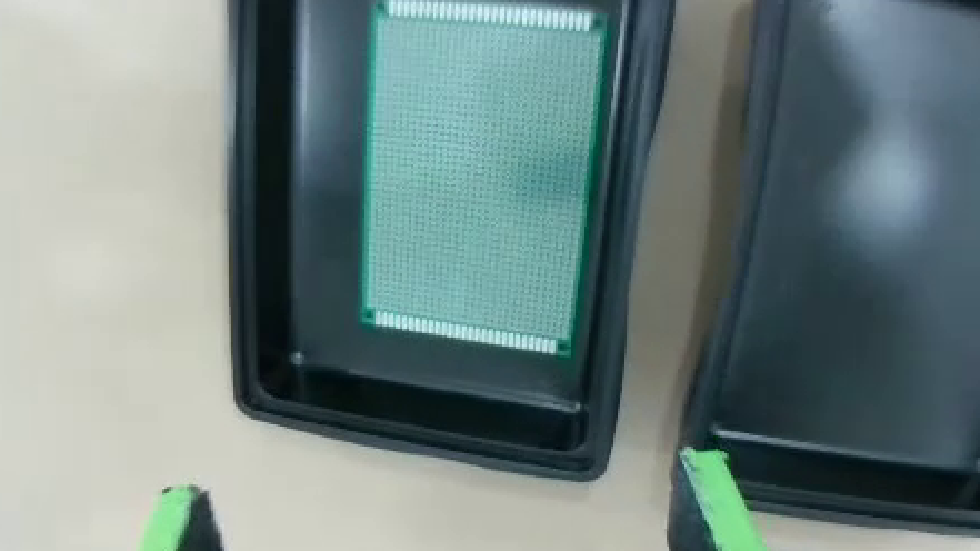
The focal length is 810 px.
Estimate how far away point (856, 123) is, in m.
0.239
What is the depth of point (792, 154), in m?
0.247
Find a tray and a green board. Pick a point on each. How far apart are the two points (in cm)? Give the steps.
Tray: at (950, 118), depth ≈ 23.0 cm
Green board: at (485, 89), depth ≈ 26.2 cm
Gap across the image ≈ 15.3 cm
Depth gap = 26.2 - 23.0 = 3.2 cm
Distance = √(gap across the image² + depth gap²) = √(15.3² + 3.2²) = 15.6 cm
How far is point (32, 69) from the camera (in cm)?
29.9
